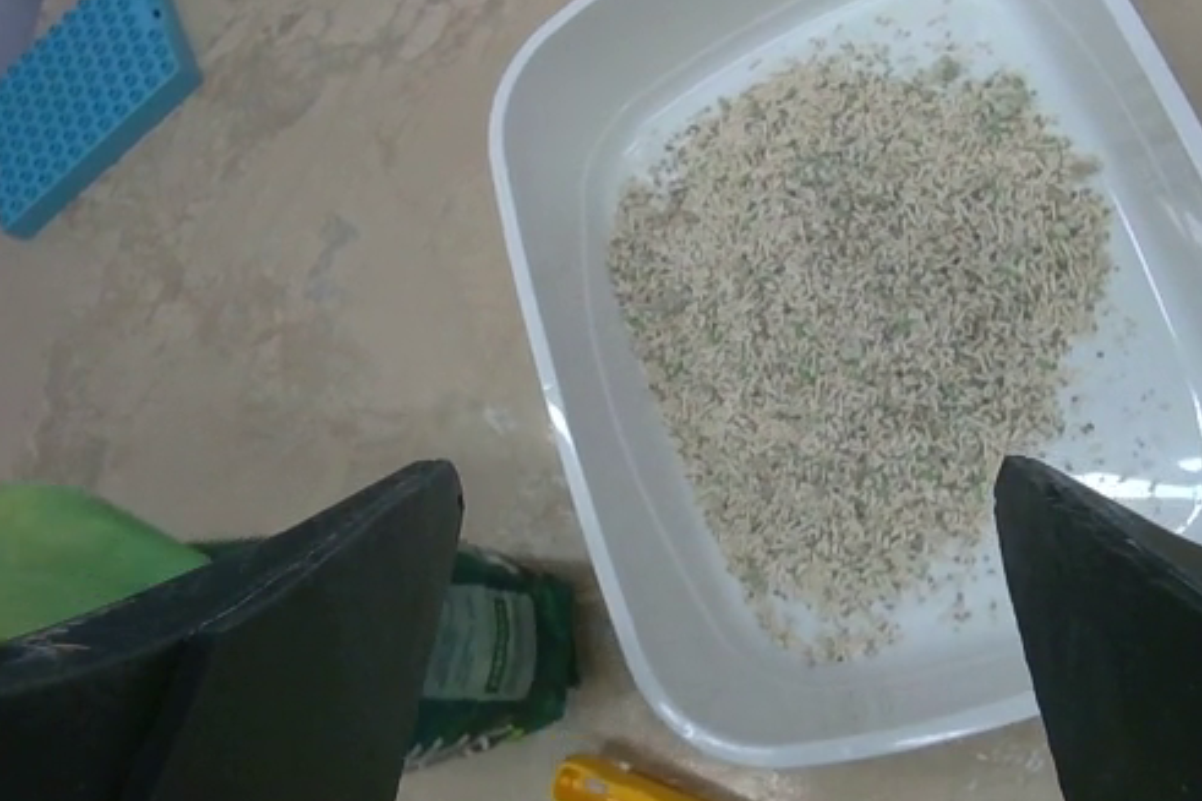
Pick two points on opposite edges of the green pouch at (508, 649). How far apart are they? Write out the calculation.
Actual span ≈ 8.0 cm
Edge pixels: (483, 749), (529, 568)
Apparent span = √((529 - 483)² + (749 - 568)²) = 187 px
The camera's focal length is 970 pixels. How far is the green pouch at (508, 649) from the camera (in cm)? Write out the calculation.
Distance from the camera = focal length · actual span / apparent span = 970 · 8.0 / 187 = 41.5 cm
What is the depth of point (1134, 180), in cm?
41.0
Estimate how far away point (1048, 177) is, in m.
0.429
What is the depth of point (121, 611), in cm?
8.8
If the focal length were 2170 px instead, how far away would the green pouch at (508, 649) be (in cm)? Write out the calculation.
Distance from the camera = focal length · actual span / apparent span = 2170 · 8.0 / 187 = 92.8 cm
